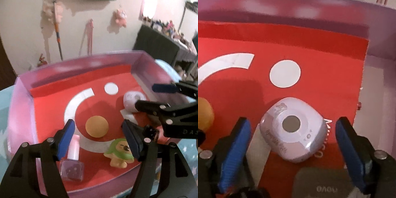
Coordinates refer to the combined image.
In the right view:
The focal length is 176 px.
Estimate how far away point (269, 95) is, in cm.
17.0
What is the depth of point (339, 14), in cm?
14.9
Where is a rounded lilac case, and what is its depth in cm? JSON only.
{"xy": [293, 133], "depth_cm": 12.2}
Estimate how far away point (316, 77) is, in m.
0.170
